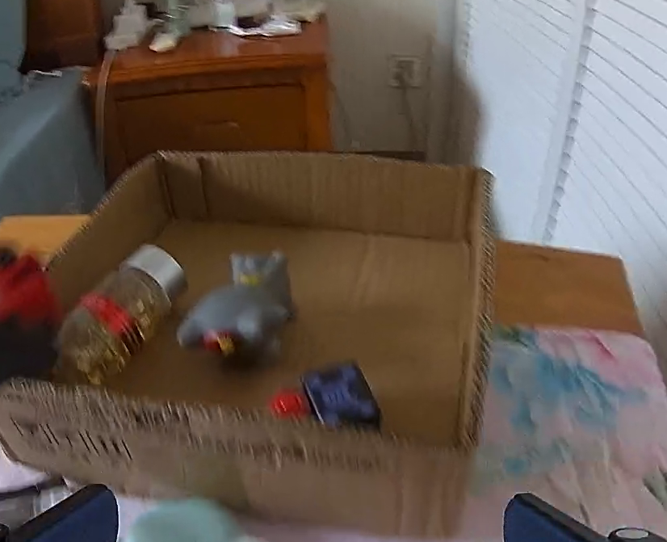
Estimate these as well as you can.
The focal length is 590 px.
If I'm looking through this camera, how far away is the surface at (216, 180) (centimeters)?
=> 45.3 centimeters
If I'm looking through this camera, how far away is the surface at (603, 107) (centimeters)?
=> 62.6 centimeters
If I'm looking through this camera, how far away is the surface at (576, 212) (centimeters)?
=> 72.5 centimeters
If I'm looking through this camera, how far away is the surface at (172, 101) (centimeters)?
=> 112.2 centimeters
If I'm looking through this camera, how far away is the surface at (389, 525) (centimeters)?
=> 25.1 centimeters
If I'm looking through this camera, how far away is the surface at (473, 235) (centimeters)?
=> 41.7 centimeters
